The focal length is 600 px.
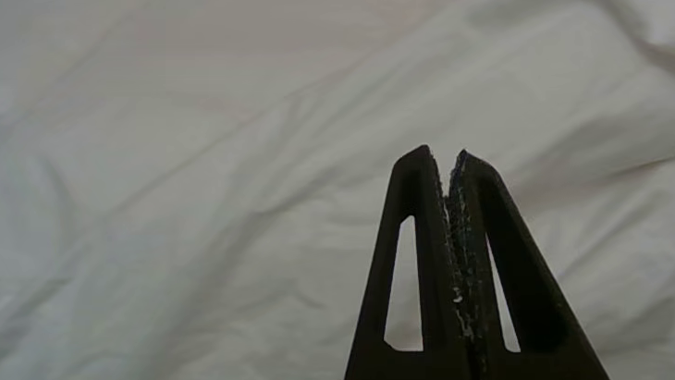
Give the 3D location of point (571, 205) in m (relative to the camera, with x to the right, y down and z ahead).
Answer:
(0.120, 0.008, 0.295)

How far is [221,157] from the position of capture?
11.35 inches

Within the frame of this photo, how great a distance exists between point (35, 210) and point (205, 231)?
0.213 metres

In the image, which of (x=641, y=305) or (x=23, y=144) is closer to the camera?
(x=641, y=305)

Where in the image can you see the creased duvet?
(180, 139)

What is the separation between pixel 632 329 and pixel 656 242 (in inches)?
2.00

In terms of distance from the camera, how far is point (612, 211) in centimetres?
29.6

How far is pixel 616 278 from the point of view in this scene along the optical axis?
29.5 centimetres

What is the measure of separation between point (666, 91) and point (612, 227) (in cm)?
7.4

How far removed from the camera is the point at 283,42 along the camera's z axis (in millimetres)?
547

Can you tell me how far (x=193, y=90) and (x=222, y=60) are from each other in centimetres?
5.5

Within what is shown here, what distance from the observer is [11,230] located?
0.429 meters

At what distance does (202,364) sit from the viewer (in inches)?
11.22

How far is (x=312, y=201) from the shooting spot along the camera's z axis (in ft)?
0.882

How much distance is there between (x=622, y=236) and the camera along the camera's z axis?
29.5cm

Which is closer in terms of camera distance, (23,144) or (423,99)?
(423,99)

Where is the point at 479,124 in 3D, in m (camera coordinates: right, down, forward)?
(0.065, -0.030, 0.267)
